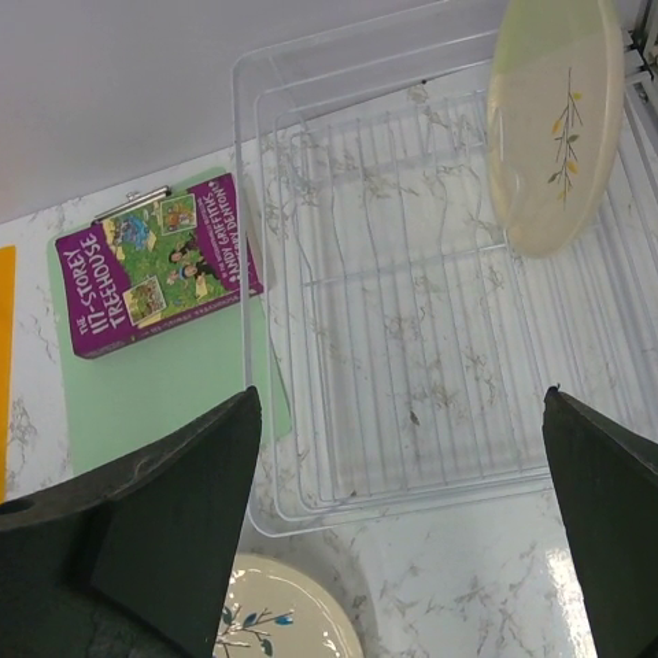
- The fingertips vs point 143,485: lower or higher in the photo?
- Higher.
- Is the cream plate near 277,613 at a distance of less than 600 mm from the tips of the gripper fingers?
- Yep.
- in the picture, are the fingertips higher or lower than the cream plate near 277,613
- Higher.
